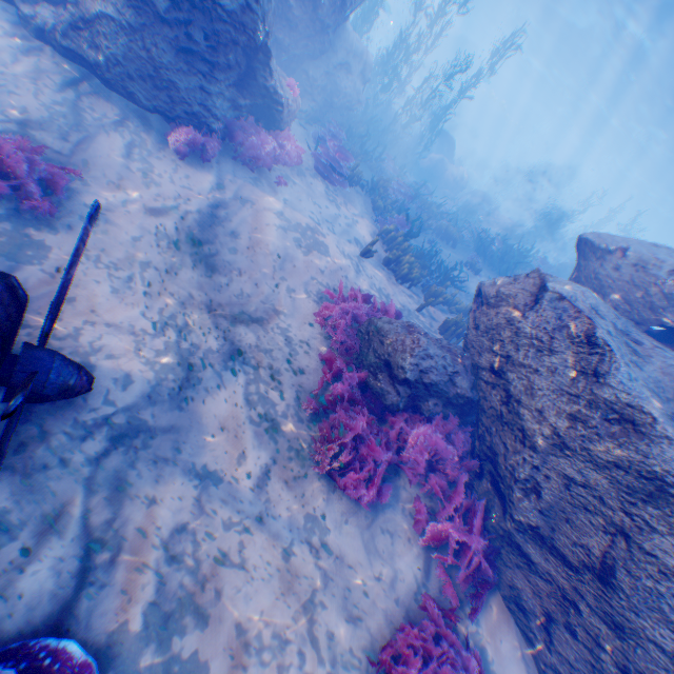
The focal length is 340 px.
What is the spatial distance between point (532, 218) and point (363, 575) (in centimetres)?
4632

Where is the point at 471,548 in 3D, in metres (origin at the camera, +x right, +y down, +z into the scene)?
(1.94, 3.05, 4.87)

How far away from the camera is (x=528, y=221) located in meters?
40.3

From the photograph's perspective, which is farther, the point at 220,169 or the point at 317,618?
the point at 220,169

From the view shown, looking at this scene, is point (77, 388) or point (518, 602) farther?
point (518, 602)

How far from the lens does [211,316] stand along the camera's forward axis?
18.3 feet

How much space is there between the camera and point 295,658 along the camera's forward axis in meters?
3.52

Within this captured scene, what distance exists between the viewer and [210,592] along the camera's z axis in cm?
346

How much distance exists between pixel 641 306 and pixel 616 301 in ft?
1.24

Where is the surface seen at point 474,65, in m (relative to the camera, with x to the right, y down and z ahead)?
(17.48, -34.50, 42.88)

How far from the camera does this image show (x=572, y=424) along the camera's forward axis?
436cm

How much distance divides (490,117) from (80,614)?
73.7 meters

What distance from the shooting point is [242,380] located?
5168mm

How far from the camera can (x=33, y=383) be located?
82.2 inches

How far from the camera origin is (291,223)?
313 inches

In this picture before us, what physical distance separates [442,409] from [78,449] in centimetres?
521

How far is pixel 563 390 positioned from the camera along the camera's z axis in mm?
4539

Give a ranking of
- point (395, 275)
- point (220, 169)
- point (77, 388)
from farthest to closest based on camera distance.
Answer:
1. point (395, 275)
2. point (220, 169)
3. point (77, 388)

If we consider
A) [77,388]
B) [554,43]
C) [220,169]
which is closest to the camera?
[77,388]

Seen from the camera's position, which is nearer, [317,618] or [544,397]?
[317,618]

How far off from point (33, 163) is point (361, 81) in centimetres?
1240

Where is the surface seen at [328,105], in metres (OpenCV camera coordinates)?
(-0.34, -8.84, 12.89)

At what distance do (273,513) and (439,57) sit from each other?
54.7m
